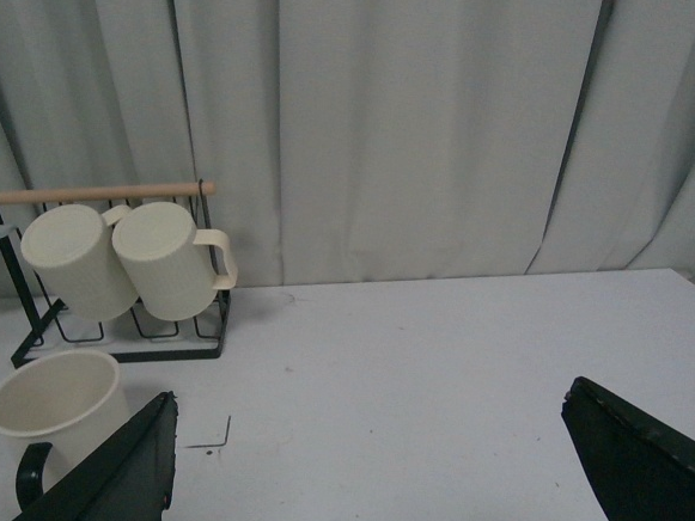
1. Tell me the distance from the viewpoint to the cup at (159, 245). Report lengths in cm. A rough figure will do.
42 cm.
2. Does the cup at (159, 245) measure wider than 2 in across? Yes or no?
yes
